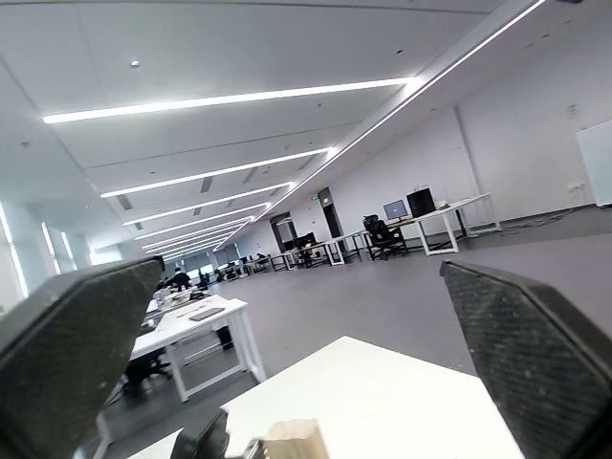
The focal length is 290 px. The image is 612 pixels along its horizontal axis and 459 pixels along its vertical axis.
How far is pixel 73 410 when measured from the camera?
0.216 feet

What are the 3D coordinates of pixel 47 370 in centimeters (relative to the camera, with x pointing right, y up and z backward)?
(-5.4, -2.6, -6.1)

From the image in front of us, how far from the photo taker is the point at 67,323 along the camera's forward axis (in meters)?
0.064

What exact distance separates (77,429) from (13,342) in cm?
2.7

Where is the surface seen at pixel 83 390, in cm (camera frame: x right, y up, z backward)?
(-5.3, -3.4, -6.9)

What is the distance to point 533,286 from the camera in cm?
6.6

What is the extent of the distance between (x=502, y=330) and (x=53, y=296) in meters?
0.105

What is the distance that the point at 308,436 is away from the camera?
0.361 metres

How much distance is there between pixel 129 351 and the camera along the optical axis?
83mm

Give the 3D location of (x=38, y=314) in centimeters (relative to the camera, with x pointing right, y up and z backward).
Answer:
(-5.6, -1.4, -6.0)

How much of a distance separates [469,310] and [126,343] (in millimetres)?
98

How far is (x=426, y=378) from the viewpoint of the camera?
1.837ft

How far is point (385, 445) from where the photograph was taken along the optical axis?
0.435 m

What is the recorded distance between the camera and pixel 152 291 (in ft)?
0.309

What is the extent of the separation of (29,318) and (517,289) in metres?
0.106

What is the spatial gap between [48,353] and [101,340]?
0.012m

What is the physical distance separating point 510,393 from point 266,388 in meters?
0.769

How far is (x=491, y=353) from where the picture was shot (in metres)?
0.076
